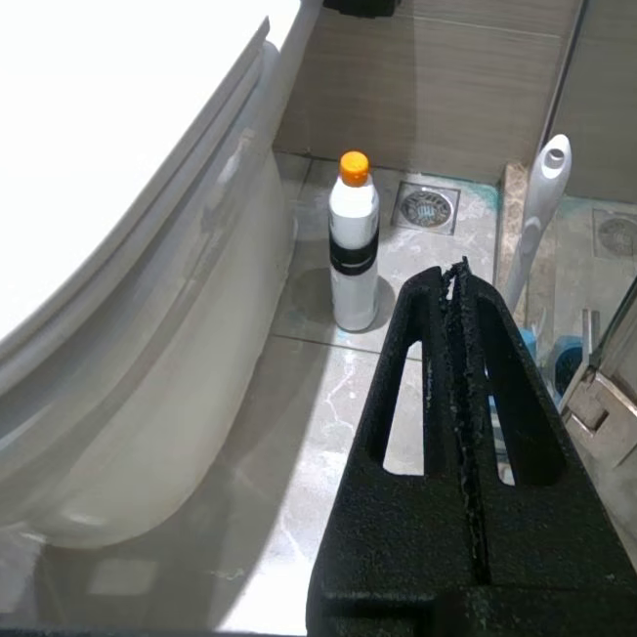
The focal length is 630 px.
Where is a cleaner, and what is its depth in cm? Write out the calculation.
Position in the image: (354, 244)
Endpoints: (329, 241), (378, 241)
Size in the image = 378 - 329 = 49 px
Real size: about 6.0 cm
Distance from the camera = focal length * real size / size in the image = 630 * 6.0 / 49 = 77.1 cm
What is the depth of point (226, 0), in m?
0.549
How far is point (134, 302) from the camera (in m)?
0.423
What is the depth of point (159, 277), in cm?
44.4
